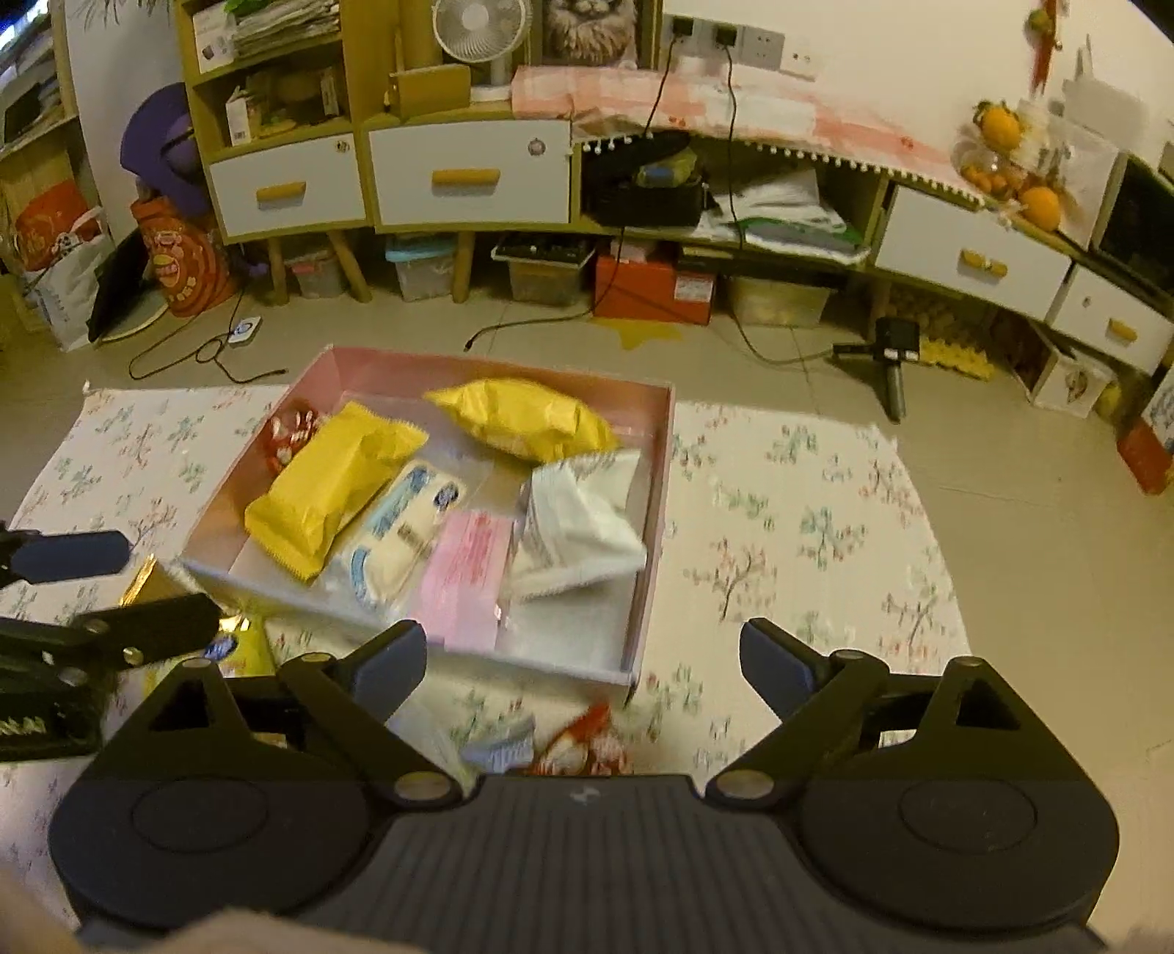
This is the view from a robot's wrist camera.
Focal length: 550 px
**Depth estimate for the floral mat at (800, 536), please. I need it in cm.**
It's roughly 32.2 centimeters from the lens.

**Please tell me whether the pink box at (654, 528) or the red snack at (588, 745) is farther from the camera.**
the pink box

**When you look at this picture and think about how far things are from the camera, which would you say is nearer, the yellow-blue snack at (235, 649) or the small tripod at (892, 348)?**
Pretty sure it's the yellow-blue snack.

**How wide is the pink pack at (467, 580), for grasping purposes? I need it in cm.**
That'd be about 3.5 centimeters.

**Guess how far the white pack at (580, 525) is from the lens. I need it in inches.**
I'd estimate 10.2 inches.

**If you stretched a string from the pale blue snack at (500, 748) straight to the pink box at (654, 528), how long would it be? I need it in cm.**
Close to 13.0 centimeters.

